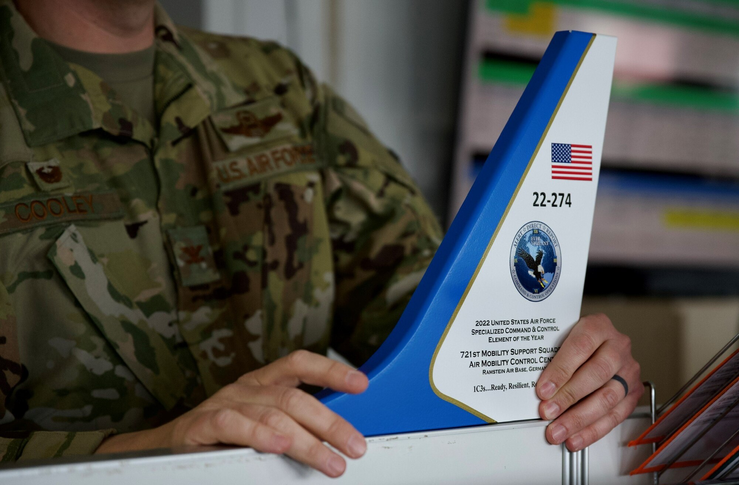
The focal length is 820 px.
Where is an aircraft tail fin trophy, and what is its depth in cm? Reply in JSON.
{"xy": [500, 264], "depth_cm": 68.3}
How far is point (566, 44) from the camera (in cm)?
69.0
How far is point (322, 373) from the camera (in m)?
0.655
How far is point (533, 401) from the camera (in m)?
0.693
